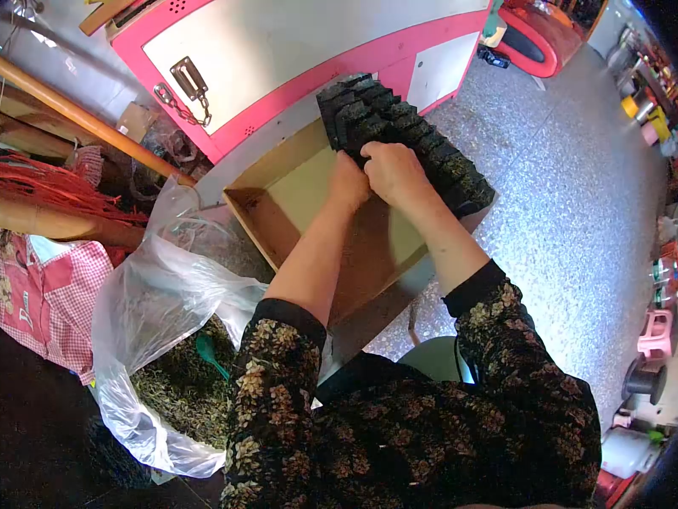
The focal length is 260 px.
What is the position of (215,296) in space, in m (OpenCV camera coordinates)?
(-0.158, 0.054, 0.306)

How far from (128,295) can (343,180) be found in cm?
39.0

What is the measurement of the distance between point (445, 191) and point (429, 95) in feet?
2.99

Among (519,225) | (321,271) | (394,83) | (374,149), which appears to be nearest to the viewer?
(321,271)

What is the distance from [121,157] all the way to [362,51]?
0.79m

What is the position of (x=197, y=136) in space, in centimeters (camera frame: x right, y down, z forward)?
(-26.2, -22.3, 39.8)

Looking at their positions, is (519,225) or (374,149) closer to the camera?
(374,149)

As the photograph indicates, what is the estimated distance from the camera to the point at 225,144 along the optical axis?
47.2 cm

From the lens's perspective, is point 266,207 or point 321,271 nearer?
point 321,271

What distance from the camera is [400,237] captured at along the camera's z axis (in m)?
0.45

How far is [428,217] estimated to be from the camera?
299mm

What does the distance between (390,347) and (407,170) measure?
789 millimetres

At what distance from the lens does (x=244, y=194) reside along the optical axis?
1.497 ft

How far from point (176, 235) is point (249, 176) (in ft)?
0.53

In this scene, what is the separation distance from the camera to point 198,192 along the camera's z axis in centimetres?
47.2

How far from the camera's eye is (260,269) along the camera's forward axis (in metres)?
0.37

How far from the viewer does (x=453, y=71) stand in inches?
35.04

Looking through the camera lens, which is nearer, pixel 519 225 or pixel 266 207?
pixel 266 207

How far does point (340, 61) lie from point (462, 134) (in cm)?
88.7

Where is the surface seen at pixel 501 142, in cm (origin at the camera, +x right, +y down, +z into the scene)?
(89.6, -59.8, 112.0)

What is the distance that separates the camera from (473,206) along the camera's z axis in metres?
0.35

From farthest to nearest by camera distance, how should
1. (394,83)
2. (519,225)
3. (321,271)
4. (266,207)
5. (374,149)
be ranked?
(519,225), (394,83), (266,207), (374,149), (321,271)

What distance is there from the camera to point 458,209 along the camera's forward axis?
348 mm
